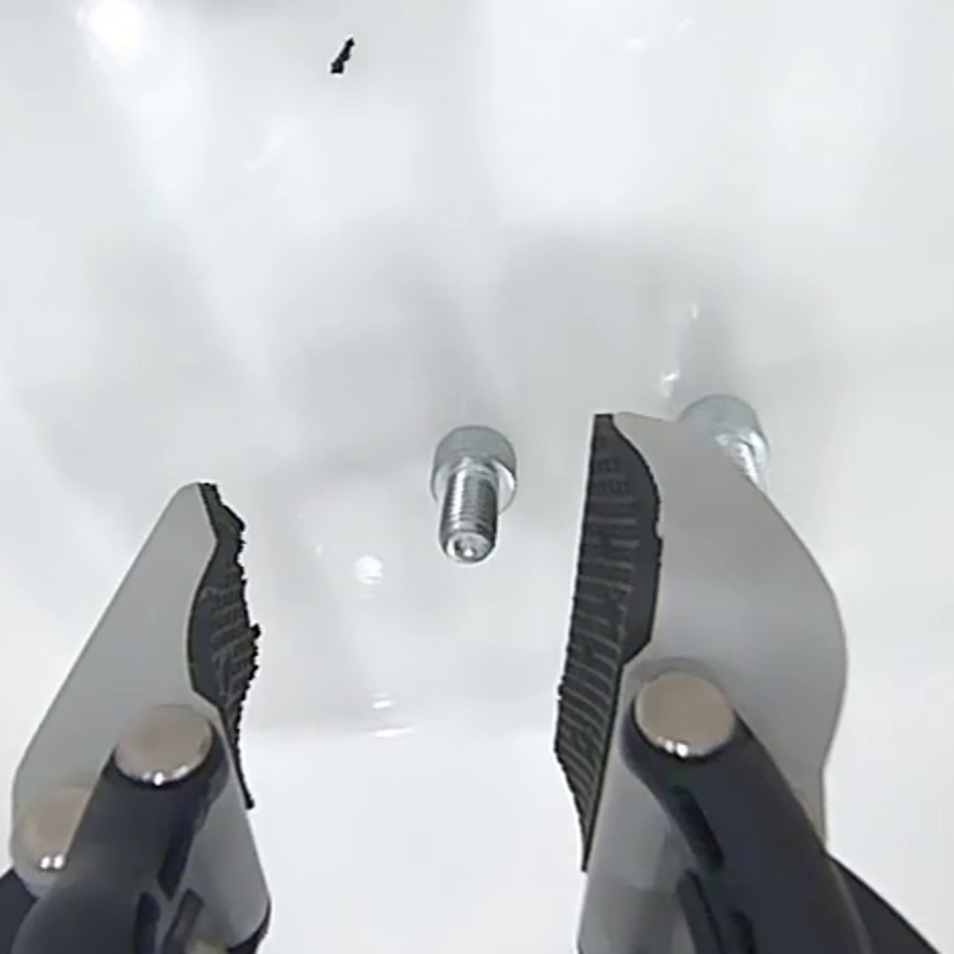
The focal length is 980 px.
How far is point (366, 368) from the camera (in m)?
0.140
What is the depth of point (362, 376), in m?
0.141
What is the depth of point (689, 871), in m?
0.077
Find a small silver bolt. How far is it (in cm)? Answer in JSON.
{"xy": [467, 490], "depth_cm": 14.0}
